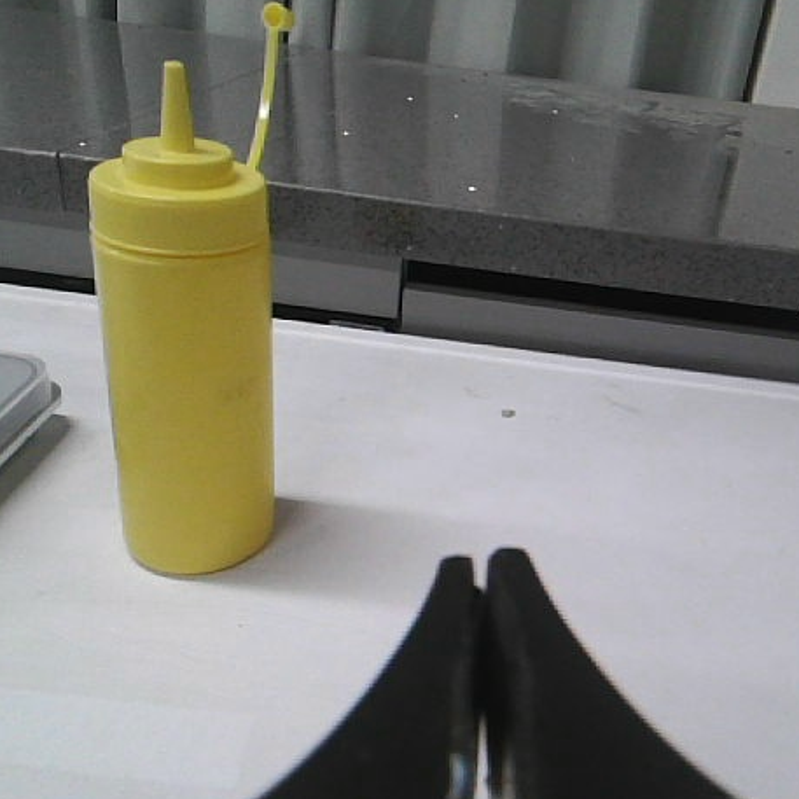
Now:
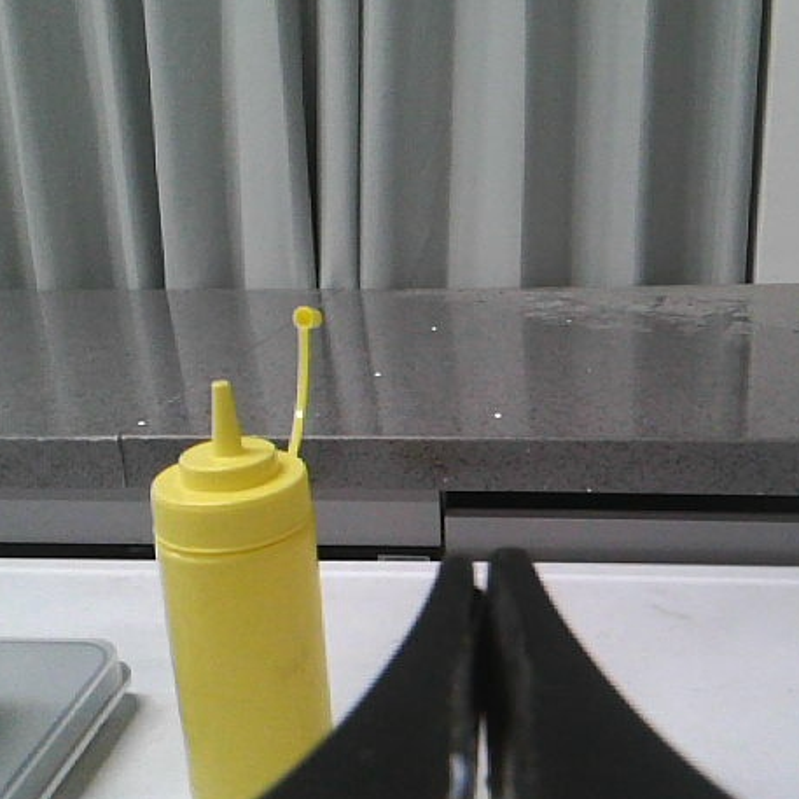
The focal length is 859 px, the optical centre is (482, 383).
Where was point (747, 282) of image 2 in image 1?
[744, 101]
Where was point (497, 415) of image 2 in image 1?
[471, 188]
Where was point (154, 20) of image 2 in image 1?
out of view
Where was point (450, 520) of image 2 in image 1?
[409, 293]
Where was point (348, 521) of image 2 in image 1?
[302, 281]
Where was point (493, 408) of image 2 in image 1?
[468, 181]
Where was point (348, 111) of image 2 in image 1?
out of view
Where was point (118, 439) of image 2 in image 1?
[55, 156]
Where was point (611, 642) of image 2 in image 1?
[559, 425]
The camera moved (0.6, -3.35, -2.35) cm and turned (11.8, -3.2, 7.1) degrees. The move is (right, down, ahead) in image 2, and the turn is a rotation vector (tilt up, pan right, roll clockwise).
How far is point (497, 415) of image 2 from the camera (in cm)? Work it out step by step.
Same point in image 1: (471, 188)
Lens distortion: small
Without the rotation = (471, 188) rotated by (-11.8, 3.2, -7.1) degrees = (506, 368)
Shift in y = 368 − 415 = -47 px
Pixels from centre = 368 − 383 = -15 px
Depth = (focal length × move down − pixels from centre × move ahead) ÷ shift = (859 × (-3.35) − (-15) × (-2.35)) ÷ (-47) = (-2877.65 − 35.25) ÷ (-47) = -2912.9 ÷ (-47) = 62.0 cm
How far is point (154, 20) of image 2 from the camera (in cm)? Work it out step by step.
Same point in image 1: out of view, so can't triangulate
Depth by eye ≈ 111.8 cm
